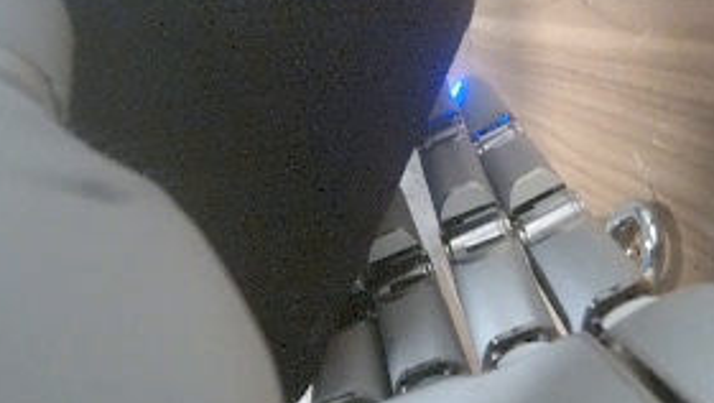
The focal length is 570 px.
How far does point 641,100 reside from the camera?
25.0 cm

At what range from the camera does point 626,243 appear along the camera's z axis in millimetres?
247

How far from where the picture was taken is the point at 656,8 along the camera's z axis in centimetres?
23.2

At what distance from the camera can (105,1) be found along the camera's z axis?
3.39 inches

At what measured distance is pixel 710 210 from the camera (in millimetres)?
202
